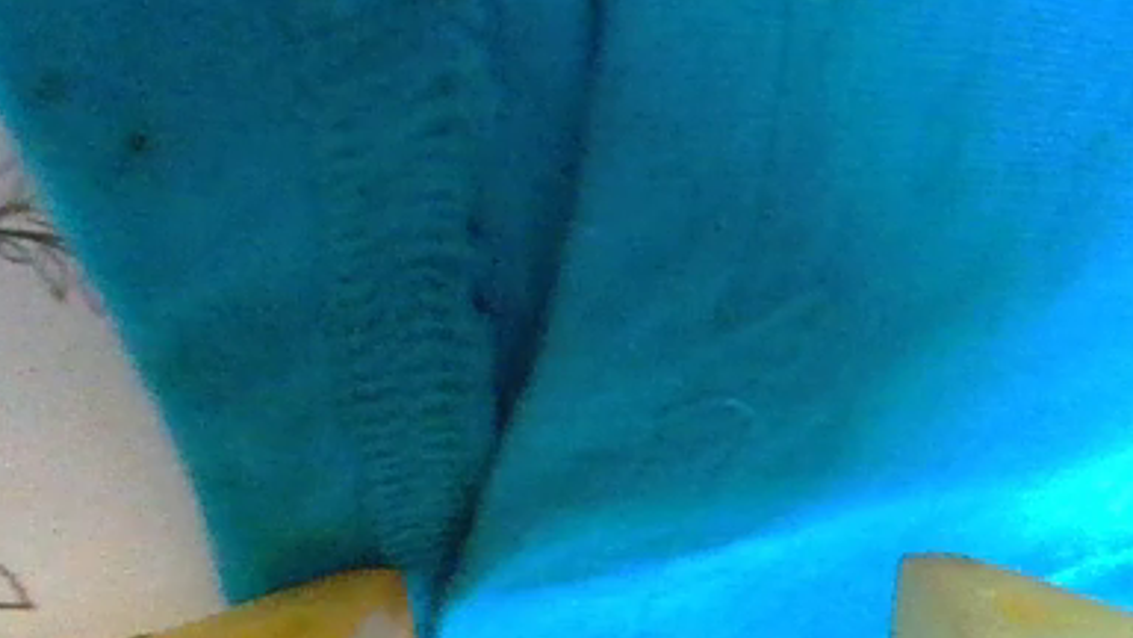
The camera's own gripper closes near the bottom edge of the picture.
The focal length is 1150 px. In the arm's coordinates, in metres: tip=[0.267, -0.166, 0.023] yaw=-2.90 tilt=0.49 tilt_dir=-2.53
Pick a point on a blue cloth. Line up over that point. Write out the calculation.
Blue cloth: at (733, 48)
Where the gripper would land: (619, 581)
Offset right in the picture ≈ 0.005 m
Offset up in the picture ≈ 0.047 m
Picture right, in the arm's axes = (cos(yaw), sin(yaw)) = (cos(-2.90), sin(-2.90)) = (-0.971, -0.239)
Picture up, in the arm's axes = (-sin(yaw), cos(yaw)) = (0.239, -0.971)
Move = offset right · picture right + offset up · picture up = 0.005 · (-0.971, -0.239) + 0.047 · (0.239, -0.971) = (0.006, -0.047) m
New position = tip + move = (0.267, -0.166) + (0.006, -0.047) = (0.273, -0.213) m
Length of the move = √(0.006² + (-0.047)²) = 0.047 m
Lined up before moving (within 0.02 m)? 0.047 ≥ 0.02, so no
